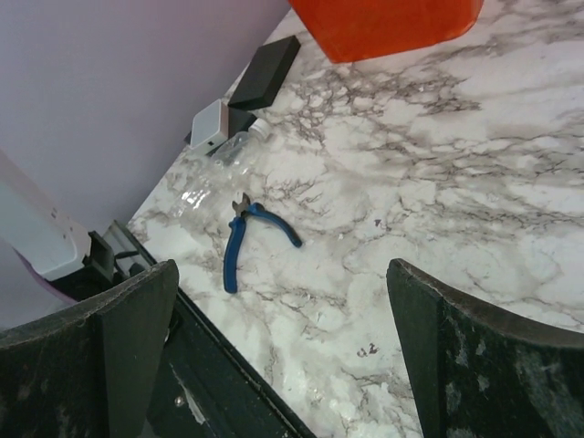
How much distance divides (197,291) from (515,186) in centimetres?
40.9

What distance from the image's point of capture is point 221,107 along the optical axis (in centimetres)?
65.0

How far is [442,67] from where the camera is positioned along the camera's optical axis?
458mm

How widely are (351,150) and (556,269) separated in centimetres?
27.1

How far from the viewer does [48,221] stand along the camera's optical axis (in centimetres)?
39.5

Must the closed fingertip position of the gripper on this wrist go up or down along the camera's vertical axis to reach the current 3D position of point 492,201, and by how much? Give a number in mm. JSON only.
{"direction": "up", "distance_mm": 39}

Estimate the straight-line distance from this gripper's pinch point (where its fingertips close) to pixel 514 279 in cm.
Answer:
23.9

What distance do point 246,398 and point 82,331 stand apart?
0.34 m

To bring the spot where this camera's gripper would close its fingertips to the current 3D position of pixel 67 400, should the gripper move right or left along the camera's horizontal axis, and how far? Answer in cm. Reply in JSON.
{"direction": "left", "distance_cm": 4.5}

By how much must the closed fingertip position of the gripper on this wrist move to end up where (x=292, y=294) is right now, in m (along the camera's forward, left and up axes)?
(0.265, -0.003, -0.064)

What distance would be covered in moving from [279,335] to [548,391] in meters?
0.36

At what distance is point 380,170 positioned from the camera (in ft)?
1.42

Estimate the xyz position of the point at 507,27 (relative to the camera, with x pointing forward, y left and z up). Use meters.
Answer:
(0.430, -0.259, 0.236)

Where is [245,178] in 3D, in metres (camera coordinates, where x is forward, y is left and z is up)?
(0.578, 0.079, 0.070)

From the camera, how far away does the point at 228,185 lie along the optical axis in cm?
59.6

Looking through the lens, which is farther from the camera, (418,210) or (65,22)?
(65,22)

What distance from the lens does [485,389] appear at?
72 mm

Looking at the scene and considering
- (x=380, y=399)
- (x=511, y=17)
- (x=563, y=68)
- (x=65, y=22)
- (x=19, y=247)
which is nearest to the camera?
(x=380, y=399)

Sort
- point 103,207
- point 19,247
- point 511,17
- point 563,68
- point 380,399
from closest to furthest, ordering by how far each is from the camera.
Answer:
point 380,399 → point 563,68 → point 19,247 → point 511,17 → point 103,207

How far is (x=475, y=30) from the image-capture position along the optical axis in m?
0.46

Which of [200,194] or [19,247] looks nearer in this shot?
[19,247]

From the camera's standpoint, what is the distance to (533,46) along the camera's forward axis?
1.300 ft

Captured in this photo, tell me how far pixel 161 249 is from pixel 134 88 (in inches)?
13.39

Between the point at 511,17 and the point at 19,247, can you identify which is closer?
the point at 19,247

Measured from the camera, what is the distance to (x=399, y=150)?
0.43 meters

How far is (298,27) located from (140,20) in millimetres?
313

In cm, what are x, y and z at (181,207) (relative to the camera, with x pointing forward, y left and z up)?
(64.7, 20.6, 2.5)
